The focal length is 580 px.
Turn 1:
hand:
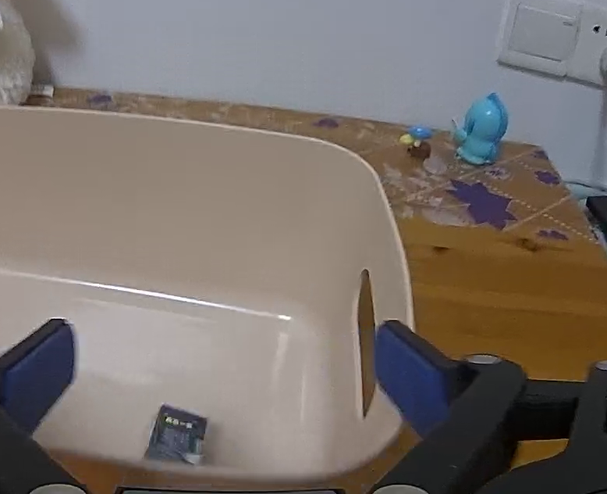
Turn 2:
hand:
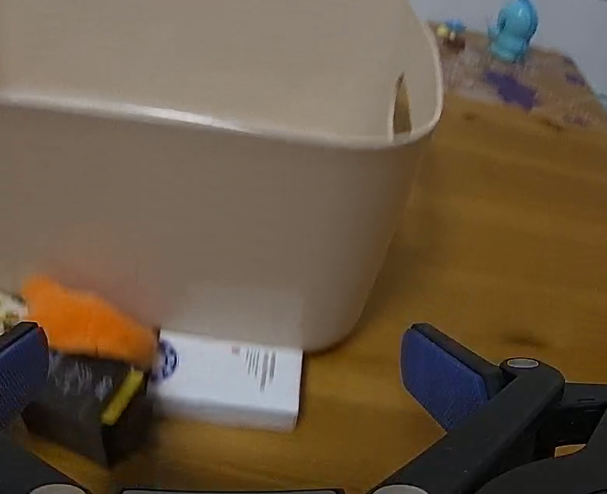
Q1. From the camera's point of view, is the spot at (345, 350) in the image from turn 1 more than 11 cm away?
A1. Yep.

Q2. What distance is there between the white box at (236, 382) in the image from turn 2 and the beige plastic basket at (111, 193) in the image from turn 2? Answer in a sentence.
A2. The Euclidean distance from the white box at (236, 382) in the image from turn 2 to the beige plastic basket at (111, 193) in the image from turn 2 measures 8.5 cm.

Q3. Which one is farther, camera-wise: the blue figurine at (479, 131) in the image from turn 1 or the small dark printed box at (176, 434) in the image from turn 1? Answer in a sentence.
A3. As for the blue figurine at (479, 131) in the image from turn 1 and the small dark printed box at (176, 434) in the image from turn 1, the farther away is the blue figurine.

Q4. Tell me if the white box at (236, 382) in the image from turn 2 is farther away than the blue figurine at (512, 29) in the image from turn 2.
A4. Nope.

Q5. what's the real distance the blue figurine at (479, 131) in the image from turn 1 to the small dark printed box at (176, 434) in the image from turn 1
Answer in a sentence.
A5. distance from the blue figurine at (479, 131) in the image from turn 1 to the small dark printed box at (176, 434) in the image from turn 1 is roughly 40.9 cm

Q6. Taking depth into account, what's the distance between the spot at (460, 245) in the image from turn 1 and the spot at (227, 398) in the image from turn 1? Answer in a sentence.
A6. Going straight from the spot at (460, 245) in the image from turn 1 to the spot at (227, 398) in the image from turn 1 covers 22.6 cm.

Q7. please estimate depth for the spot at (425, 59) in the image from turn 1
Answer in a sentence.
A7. The camera is separated from the spot at (425, 59) in the image from turn 1 by 56.6 cm.

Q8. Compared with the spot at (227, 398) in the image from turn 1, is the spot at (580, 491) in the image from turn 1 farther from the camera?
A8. Nope.

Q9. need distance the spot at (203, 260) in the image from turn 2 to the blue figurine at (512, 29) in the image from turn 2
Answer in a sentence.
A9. The straight-line distance between the spot at (203, 260) in the image from turn 2 and the blue figurine at (512, 29) in the image from turn 2 is 46.9 cm.

